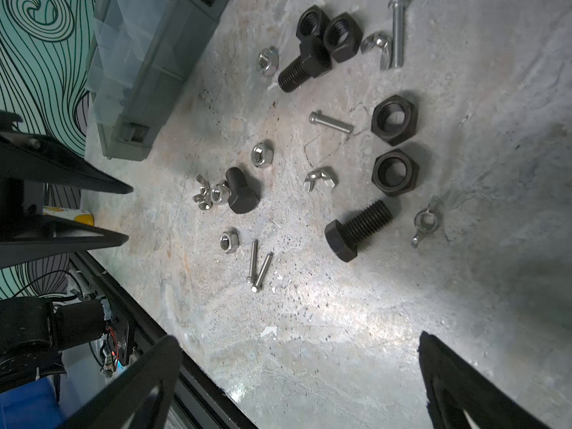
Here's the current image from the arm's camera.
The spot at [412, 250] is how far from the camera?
The camera sees the spot at [412, 250] at a depth of 5.7 inches.

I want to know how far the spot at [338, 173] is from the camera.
The camera sees the spot at [338, 173] at a depth of 7.0 inches.

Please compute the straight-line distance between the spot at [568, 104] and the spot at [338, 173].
The Euclidean distance from the spot at [568, 104] to the spot at [338, 173] measures 4.6 inches.

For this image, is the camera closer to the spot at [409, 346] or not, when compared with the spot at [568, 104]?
nope

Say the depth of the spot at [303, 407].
From the lens, the spot at [303, 407] is about 7.4 inches away.

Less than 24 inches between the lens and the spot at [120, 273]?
yep

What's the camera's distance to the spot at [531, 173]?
The photo places the spot at [531, 173] at a depth of 4.4 inches.

